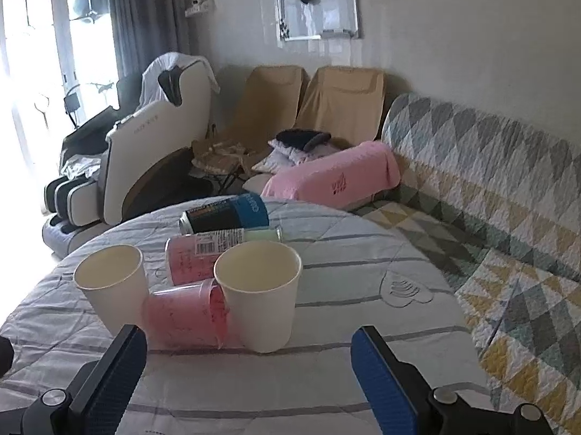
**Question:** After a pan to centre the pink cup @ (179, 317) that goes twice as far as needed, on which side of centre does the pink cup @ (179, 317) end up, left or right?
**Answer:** Right.

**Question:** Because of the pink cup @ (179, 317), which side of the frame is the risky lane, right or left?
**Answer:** Left.

